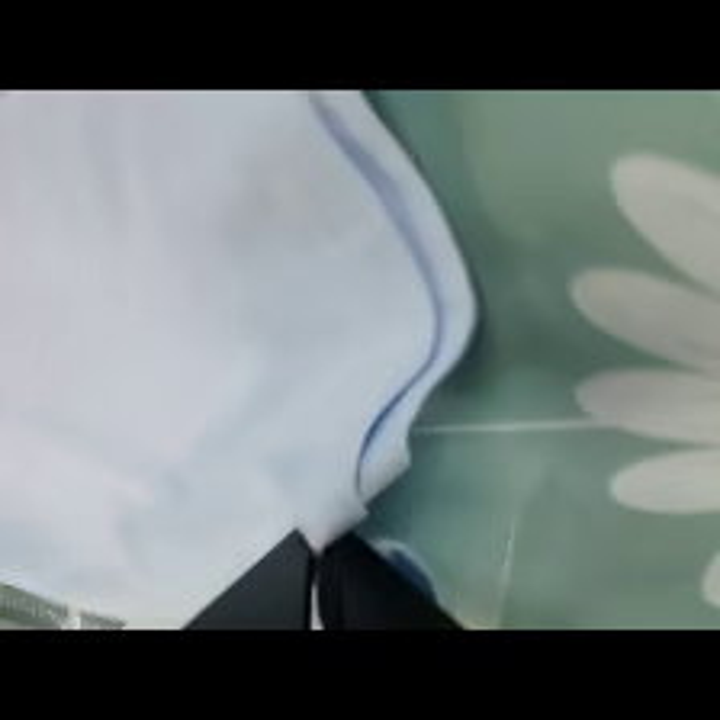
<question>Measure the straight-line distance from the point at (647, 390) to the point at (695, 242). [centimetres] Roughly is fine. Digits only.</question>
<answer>3</answer>
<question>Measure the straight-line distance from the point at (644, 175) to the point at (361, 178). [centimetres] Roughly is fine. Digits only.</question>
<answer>5</answer>
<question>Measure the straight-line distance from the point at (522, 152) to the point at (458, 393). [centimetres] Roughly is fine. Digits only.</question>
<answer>6</answer>
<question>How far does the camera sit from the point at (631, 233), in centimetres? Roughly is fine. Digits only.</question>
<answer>13</answer>
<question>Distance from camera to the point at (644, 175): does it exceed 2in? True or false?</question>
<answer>True.</answer>
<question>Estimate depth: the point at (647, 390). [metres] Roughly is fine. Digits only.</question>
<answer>0.15</answer>
